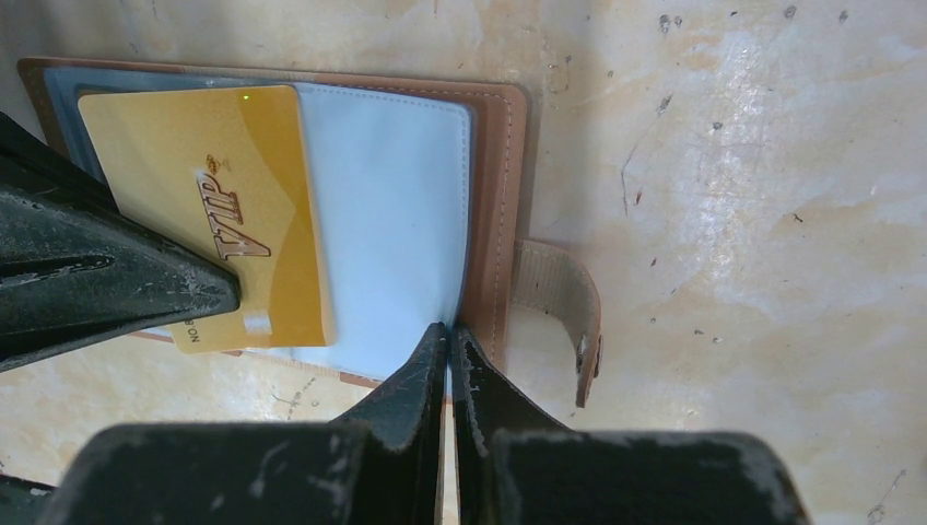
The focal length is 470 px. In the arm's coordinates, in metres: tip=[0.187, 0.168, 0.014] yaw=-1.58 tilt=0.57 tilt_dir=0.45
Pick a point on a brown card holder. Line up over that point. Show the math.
Brown card holder: pixel (526, 273)
Where the gripper would land: (455, 323)
Error right in the picture ≈ 0.022 m
Error up in the picture ≈ 0.020 m
Picture right, in the arm's axes = (cos(yaw), sin(yaw)) = (cos(-1.58), sin(-1.58)) = (-0.009, -1.000)
Picture up, in the arm's axes = (-sin(yaw), cos(yaw)) = (1.000, -0.009)
Move = error right × picture right + error up × picture up = 0.022 × (-0.009, -1.000) + 0.020 × (1.000, -0.009) = (0.020, -0.022) m
New position = tip + move = (0.187, 0.168) + (0.020, -0.022) = (0.207, 0.146) m
Length of the move = √(0.020² + (-0.022)²) = 0.030 m
Lined up already (within 0.02 m)? 0.030 ≥ 0.02, so no
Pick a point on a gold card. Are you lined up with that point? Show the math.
Gold card: pixel (201, 153)
Where the gripper would land: (455, 323)
Error right in the picture ≈ -0.071 m
Error up in the picture ≈ 0.054 m
Picture right, in the arm's axes = (cos(yaw), sin(yaw)) = (cos(-1.58), sin(-1.58)) = (-0.009, -1.000)
Picture up, in the arm's axes = (-sin(yaw), cos(yaw)) = (1.000, -0.009)
Move = error right × picture right + error up × picture up = -0.071 × (-0.009, -1.000) + 0.054 × (1.000, -0.009) = (0.055, 0.071) m
New position = tip + move = (0.187, 0.168) + (0.055, 0.071) = (0.242, 0.239) m
Length of the move = √(0.055² + 0.071²) = 0.090 m
Lined up (within 0.02 m)? 0.090 ≥ 0.02, so no
